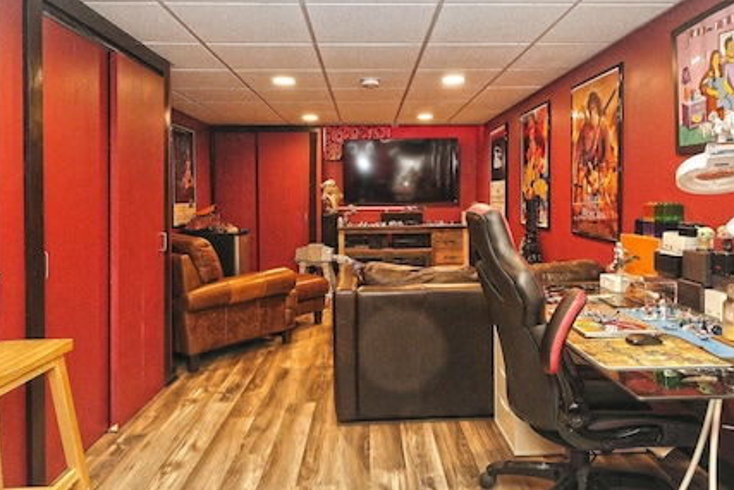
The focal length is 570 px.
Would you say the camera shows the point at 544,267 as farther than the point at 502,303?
Yes

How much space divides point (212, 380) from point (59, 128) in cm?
215

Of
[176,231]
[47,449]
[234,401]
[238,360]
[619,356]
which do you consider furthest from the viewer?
[176,231]

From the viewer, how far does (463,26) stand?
324cm

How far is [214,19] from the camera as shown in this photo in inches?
122

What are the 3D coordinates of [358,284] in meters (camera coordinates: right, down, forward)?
(-0.05, 0.25, 3.58)

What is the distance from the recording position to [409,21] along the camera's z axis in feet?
10.3

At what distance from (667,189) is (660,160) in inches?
6.7

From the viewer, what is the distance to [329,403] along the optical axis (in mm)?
3645

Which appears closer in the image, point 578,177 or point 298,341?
point 578,177

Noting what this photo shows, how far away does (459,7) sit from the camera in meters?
2.92

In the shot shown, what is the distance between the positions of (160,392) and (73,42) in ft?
7.35

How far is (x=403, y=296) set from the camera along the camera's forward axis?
3.26 m

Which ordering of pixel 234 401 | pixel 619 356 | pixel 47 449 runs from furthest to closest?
pixel 234 401
pixel 47 449
pixel 619 356

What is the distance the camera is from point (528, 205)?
18.0 ft

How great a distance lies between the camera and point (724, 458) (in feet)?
8.64

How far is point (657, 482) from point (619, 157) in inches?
79.0

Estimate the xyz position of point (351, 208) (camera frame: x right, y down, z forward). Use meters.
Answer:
(-0.21, -0.48, 7.63)

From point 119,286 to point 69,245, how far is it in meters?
0.54

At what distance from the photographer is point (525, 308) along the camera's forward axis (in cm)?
189

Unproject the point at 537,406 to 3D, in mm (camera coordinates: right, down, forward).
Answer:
(591, 562, 1983)

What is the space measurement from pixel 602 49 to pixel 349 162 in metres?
4.21

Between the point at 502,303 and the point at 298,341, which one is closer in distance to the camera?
the point at 502,303
